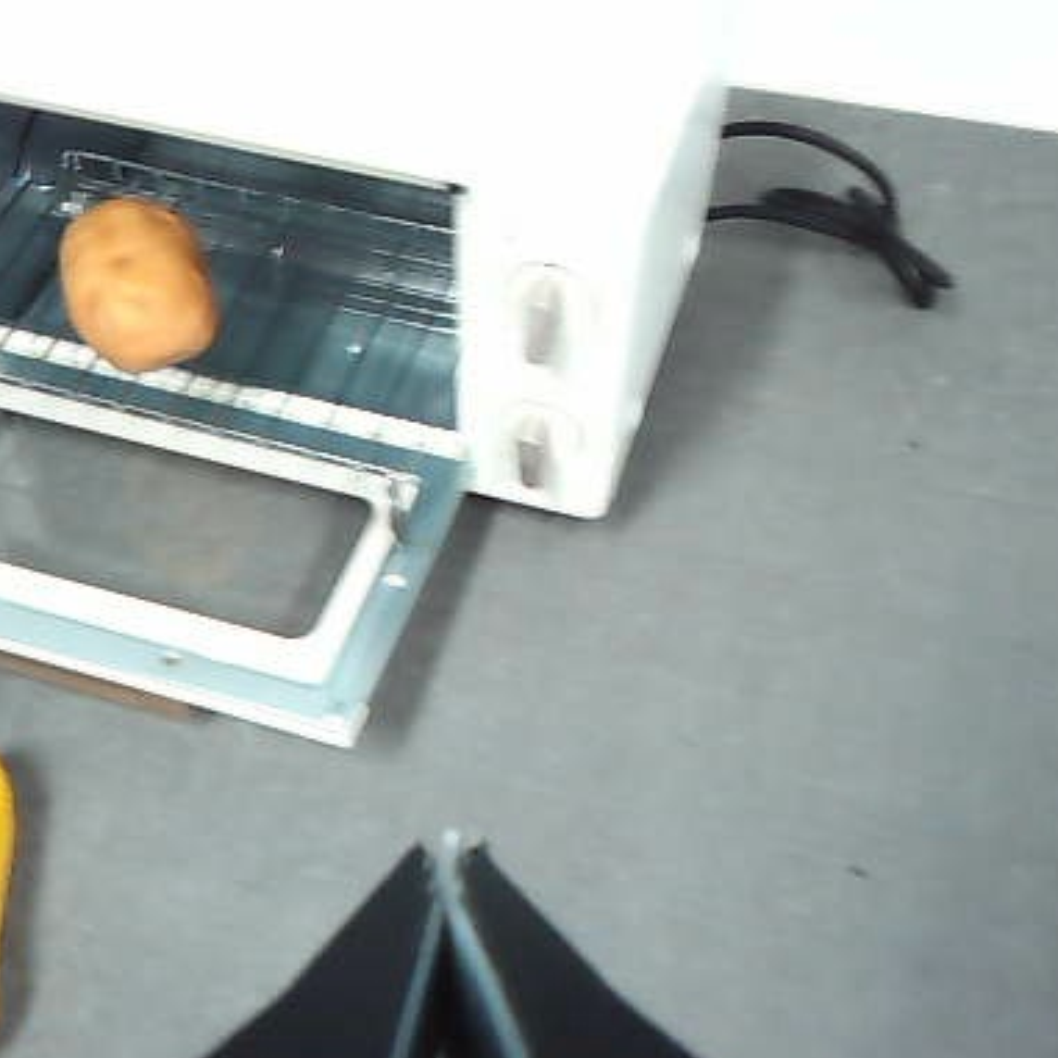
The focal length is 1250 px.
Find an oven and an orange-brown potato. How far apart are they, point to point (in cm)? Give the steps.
Oven: at (95, 484), depth ≈ 63.8 cm
Orange-brown potato: at (140, 301), depth ≈ 51.9 cm
Difference in the image plane ≈ 8.1 cm
Depth difference = 63.8 − 51.9 = 11.9 cm
Total distance = √(difference in the image plane² + depth difference²) = √(8.1² + 11.9²) = 14.4 cm
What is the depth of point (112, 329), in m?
0.524
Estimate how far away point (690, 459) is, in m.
0.648
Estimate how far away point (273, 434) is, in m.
0.602
